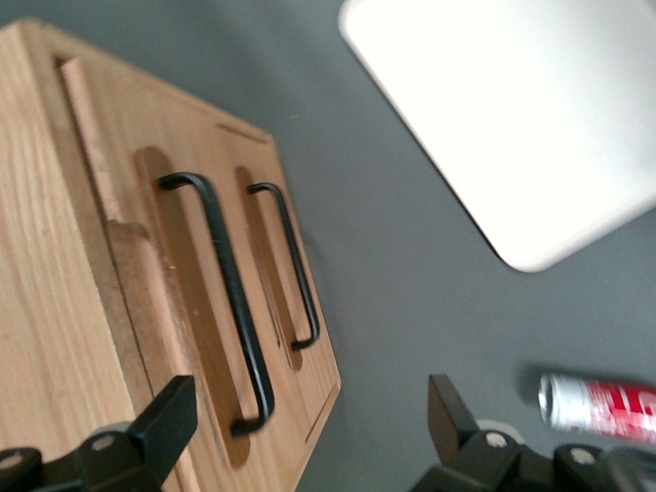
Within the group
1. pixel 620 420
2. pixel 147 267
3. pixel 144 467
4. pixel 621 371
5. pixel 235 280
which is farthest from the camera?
pixel 621 371

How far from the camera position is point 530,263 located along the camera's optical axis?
1.496ft

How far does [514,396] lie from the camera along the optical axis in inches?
18.74

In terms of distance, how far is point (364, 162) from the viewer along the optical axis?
1.595 ft

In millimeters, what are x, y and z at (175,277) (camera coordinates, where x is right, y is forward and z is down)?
(-92, 232, 18)

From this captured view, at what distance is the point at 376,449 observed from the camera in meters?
0.525

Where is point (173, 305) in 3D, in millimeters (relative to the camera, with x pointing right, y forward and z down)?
(-91, 225, 34)

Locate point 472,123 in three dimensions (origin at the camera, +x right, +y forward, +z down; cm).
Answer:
(16.0, 45.2, -14.2)

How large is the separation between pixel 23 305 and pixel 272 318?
195mm

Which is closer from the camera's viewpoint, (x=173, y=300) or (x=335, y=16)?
(x=173, y=300)

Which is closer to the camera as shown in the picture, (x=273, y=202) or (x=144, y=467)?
(x=144, y=467)

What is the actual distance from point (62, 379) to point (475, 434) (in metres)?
0.201

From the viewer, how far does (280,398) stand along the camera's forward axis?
0.335 m

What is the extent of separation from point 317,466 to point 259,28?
591mm

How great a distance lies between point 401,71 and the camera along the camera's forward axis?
46.3cm

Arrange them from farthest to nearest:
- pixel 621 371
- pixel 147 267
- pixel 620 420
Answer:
pixel 621 371 → pixel 620 420 → pixel 147 267

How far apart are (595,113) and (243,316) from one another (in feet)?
1.396

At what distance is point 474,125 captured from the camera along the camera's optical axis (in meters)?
0.452

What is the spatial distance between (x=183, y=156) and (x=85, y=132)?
0.273ft

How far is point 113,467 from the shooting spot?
8.6 centimetres

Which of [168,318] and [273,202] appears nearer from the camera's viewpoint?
[168,318]

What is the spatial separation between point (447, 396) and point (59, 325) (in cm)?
18.5

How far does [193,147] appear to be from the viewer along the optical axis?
29.6 centimetres
